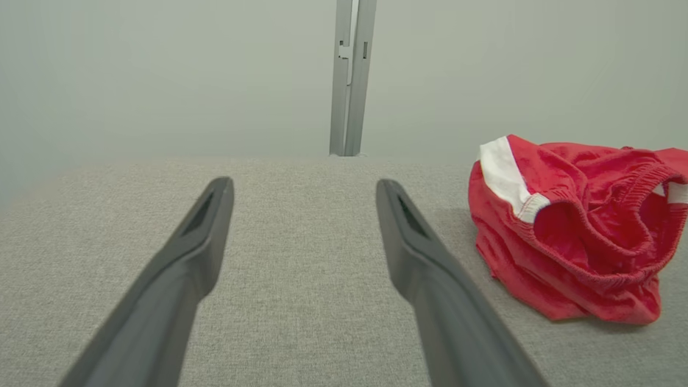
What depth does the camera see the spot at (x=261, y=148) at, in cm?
I'd say 85.0 centimeters.
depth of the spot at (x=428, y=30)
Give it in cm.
The depth is 78.2 centimeters.
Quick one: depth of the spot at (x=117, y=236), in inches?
The spot at (x=117, y=236) sits about 13.1 inches away.
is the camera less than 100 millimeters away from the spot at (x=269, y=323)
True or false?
False.
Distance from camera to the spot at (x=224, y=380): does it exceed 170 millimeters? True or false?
True.
